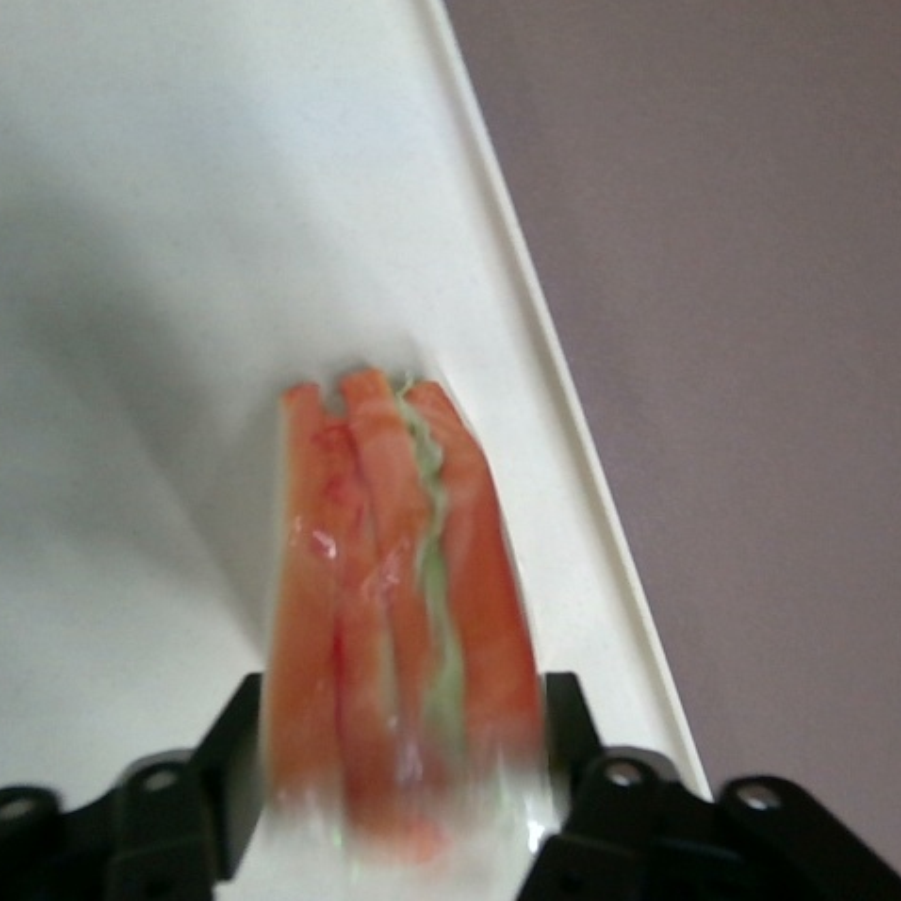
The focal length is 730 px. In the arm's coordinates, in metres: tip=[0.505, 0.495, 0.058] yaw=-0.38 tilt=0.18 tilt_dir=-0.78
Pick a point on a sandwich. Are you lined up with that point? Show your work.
Sandwich: at (400, 600)
Spot straight below the gripper: (417, 699)
Gap right in the picture ≈ -0.003 m
Gap up in the picture ≈ 0.027 m
Picture right, in the arm's axes = (cos(yaw), sin(yaw)) = (cos(-0.38), sin(-0.38)) = (0.929, -0.371)
Picture up, in the arm's axes = (-sin(yaw), cos(yaw)) = (0.371, 0.929)
Move = gap right · picture right + gap up · picture up = -0.003 · (0.929, -0.371) + 0.027 · (0.371, 0.929) = (0.007, 0.026) m
New position = tip + move = (0.505, 0.495) + (0.007, 0.026) = (0.512, 0.521) m
Distance to move = √(0.007² + 0.026²) = 0.027 m
Lined up (within 0.02 m)? 0.027 ≥ 0.02, so no
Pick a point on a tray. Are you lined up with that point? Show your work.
Tray: at (80, 336)
Spot straight below the gripper: (417, 699)
Gap right in the picture ≈ -0.080 m
Gap up in the picture ≈ 0.076 m
Picture right, in the arm's axes = (cos(yaw), sin(yaw)) = (cos(-0.38), sin(-0.38)) = (0.929, -0.371)
Picture up, in the arm's axes = (-sin(yaw), cos(yaw)) = (0.371, 0.929)
Move = gap right · picture right + gap up · picture up = -0.080 · (0.929, -0.371) + 0.076 · (0.371, 0.929) = (-0.046, 0.100) m
New position = tip + move = (0.505, 0.495) + (-0.046, 0.100) = (0.459, 0.595) m
Distance to move = √((-0.046)² + 0.100²) = 0.110 m
Lined up (within 0.02 m)? 0.110 ≥ 0.02, so no
